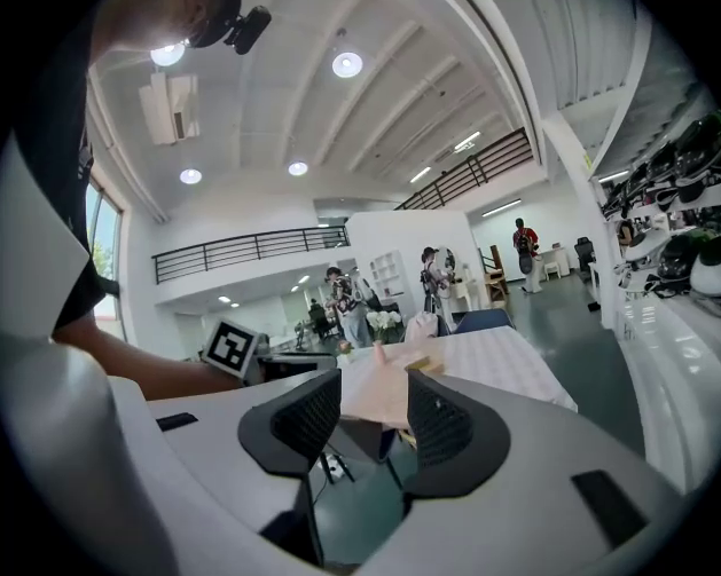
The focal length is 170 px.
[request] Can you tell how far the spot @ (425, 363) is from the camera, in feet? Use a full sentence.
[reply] By my estimate, the spot @ (425, 363) is 2.4 feet from the camera.
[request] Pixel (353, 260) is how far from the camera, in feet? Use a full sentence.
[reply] Pixel (353, 260) sits 19.3 feet from the camera.
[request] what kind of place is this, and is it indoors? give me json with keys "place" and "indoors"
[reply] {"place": "large open room with a railed upper level", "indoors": true}
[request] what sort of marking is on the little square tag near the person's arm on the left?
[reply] a black and white blocky marker
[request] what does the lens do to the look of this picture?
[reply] fisheye distortion with dark corners
